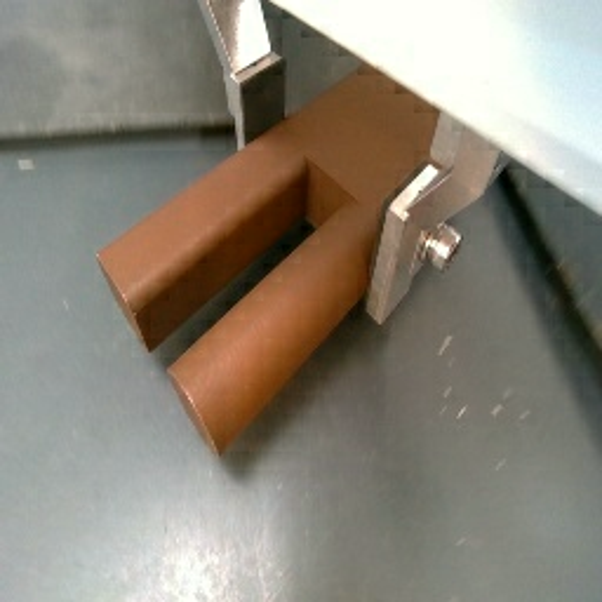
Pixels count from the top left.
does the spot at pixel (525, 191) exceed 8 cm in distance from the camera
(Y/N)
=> Y
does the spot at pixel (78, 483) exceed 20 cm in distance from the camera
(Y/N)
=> N
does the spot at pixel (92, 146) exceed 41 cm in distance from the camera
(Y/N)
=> N
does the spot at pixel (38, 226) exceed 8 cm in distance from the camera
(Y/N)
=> Y
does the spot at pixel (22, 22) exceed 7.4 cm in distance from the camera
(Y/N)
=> Y
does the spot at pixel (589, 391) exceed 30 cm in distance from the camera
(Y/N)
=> N
